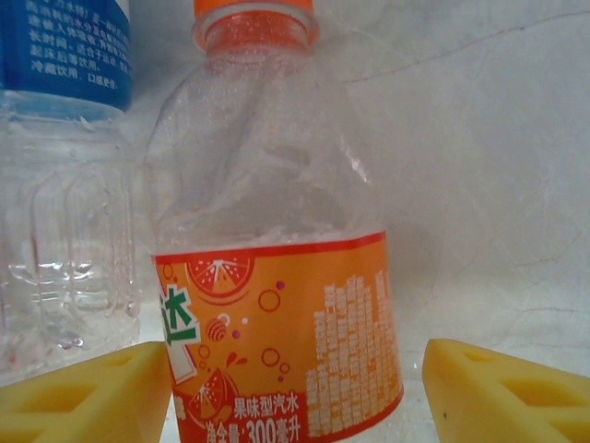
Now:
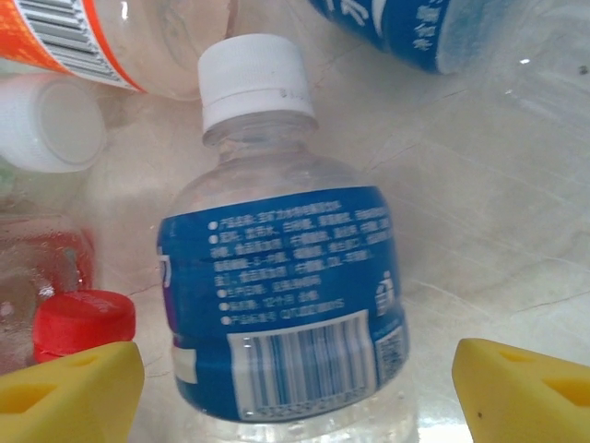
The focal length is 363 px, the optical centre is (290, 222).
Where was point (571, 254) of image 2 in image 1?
[376, 29]
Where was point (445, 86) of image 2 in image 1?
out of view
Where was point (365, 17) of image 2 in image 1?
out of view
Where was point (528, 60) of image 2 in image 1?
out of view
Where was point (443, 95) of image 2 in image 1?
out of view
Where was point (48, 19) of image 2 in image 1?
out of view
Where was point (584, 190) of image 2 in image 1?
out of view
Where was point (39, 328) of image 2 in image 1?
out of view
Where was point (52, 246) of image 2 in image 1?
out of view
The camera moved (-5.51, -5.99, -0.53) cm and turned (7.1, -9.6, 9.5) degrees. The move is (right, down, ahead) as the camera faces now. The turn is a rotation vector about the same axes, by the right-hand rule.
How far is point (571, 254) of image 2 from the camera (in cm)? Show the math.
Same point in image 1: (376, 29)
Lens distortion: small
Without the rotation = (376, 29) rotated by (-7.1, 9.6, -9.5) degrees = (406, 60)
Disparity in y = 60 - 254 = -194 px
Pixels from centre = 60 - 222 = -162 px
Depth = (focal length * move down - pixels from centre * move ahead) / disparity = (363 * (-5.99) - (-162) * (-0.53)) / (-194) = (-2174.37 - 85.86) / (-194) = -2260.23 / (-194) = 11.7 cm
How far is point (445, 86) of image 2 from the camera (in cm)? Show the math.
Same point in image 1: out of view, so can't triangulate
Depth by eye ~ 12.0 cm
